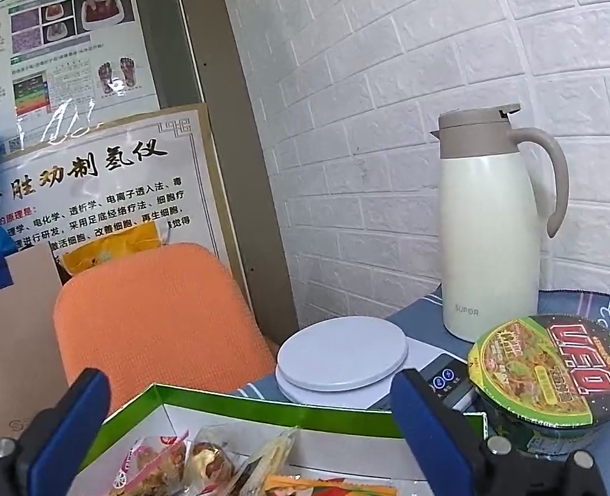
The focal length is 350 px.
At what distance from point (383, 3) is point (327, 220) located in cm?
48.0

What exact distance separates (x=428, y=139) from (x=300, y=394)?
408mm

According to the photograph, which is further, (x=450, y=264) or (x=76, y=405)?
(x=450, y=264)

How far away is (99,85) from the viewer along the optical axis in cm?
72.8

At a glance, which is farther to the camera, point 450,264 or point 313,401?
point 450,264

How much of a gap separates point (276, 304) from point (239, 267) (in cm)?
16.6

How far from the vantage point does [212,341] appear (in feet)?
1.924

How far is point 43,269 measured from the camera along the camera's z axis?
0.538m

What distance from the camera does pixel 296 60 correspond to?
2.321ft

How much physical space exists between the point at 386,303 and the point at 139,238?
0.612m

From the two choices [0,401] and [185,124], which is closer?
[0,401]

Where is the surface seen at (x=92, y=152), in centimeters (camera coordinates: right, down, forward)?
(-51.7, -25.0, 74.6)

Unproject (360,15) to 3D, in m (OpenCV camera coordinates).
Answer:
(0.112, -0.400, 0.512)

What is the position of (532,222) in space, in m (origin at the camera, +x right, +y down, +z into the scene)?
(0.249, -0.032, 0.326)

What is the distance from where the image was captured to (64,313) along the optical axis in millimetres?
484

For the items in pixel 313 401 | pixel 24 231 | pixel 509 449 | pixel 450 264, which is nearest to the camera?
pixel 509 449

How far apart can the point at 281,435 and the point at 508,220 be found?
0.971 feet

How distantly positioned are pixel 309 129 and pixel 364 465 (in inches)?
26.78

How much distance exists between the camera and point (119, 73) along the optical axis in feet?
2.460

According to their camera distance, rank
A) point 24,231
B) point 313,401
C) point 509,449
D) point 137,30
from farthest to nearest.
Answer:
point 137,30, point 24,231, point 313,401, point 509,449

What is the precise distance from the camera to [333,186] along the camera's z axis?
0.751 metres

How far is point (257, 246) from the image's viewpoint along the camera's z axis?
1011 mm

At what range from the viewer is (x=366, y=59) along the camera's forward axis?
0.547 metres
